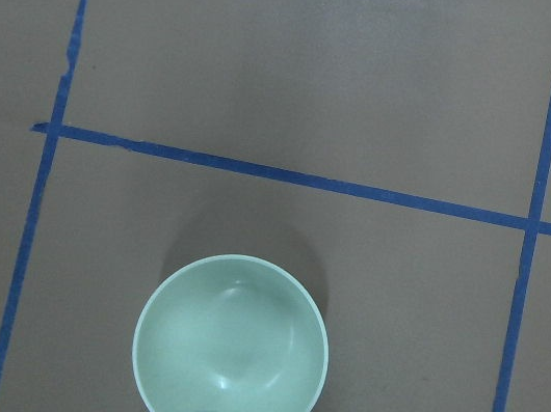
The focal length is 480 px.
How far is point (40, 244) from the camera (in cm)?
38.8
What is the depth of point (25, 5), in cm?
39.9
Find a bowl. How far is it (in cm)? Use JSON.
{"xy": [232, 339], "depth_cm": 37.8}
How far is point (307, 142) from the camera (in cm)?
39.4
